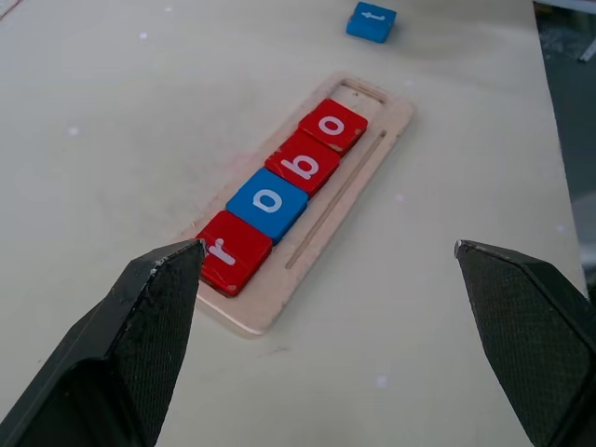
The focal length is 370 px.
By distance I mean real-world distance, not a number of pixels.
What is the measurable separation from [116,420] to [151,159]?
0.542 feet

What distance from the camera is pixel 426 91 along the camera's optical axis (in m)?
0.243

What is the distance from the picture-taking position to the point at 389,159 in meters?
0.213

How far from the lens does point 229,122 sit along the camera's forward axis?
8.64 inches

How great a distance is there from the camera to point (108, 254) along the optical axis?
173 mm

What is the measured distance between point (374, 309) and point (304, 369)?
4.1 cm

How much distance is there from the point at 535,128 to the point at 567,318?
21.8cm

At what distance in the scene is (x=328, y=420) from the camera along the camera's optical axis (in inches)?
5.58

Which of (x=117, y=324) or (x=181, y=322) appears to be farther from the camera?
(x=181, y=322)

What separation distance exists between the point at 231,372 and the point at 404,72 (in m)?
0.219

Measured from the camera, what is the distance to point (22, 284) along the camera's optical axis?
0.162m

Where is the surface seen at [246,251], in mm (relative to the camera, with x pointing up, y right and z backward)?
(-12, -23, -165)

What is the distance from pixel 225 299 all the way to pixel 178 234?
4.5 centimetres

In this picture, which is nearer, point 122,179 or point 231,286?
point 231,286

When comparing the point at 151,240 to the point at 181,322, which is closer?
the point at 181,322

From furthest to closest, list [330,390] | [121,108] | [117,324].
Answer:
[121,108] > [330,390] > [117,324]

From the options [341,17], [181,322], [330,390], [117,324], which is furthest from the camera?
[341,17]

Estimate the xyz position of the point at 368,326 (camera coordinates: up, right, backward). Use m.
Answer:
(-0.045, 0.031, -0.161)

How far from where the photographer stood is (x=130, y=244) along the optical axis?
0.176 metres

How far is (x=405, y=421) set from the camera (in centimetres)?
14.3

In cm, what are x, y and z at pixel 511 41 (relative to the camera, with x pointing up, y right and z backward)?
(14.2, 16.5, -28.1)

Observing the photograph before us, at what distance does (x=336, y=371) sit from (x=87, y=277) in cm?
11.9

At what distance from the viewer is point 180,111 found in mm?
221
